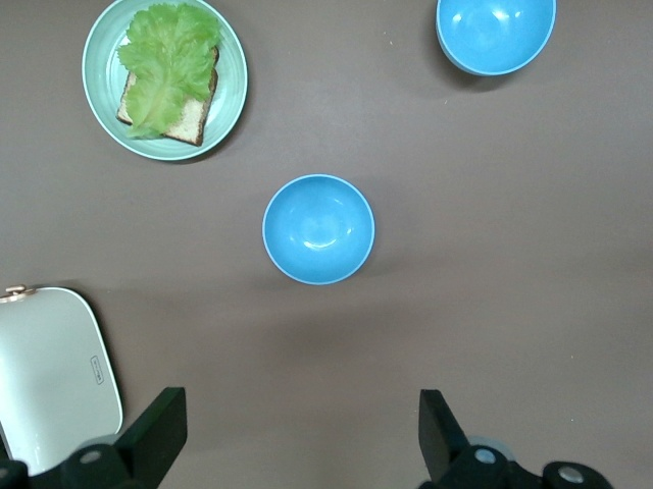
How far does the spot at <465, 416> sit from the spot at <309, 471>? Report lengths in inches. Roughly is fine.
10 inches
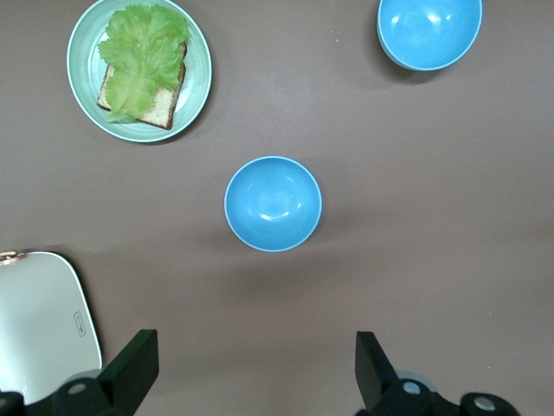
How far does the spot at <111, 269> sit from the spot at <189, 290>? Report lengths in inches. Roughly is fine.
5 inches
